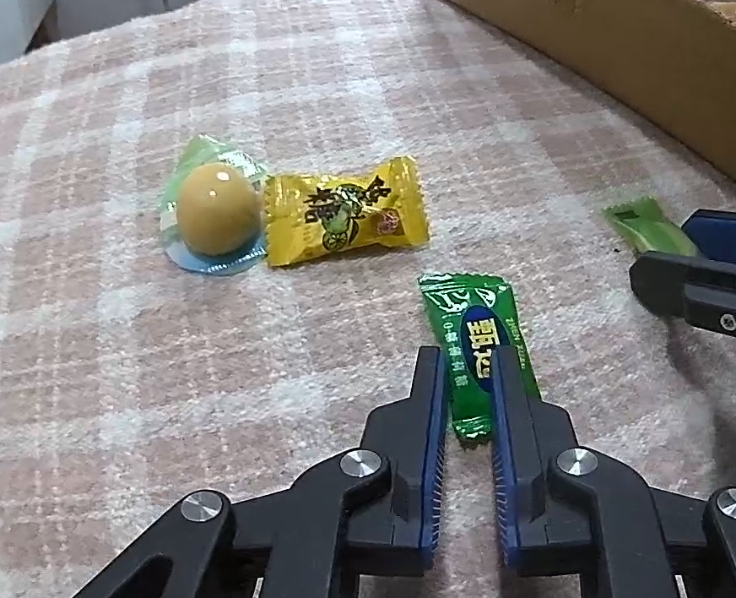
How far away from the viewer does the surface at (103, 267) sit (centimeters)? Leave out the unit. 14.4
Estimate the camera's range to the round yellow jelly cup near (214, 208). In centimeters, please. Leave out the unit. 13.9
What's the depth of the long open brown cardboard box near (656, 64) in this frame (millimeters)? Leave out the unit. 154
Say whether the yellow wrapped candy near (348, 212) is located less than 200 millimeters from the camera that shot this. Yes.
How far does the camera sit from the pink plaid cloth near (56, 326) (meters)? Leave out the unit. 0.133
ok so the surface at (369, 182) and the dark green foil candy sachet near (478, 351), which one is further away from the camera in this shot surface at (369, 182)
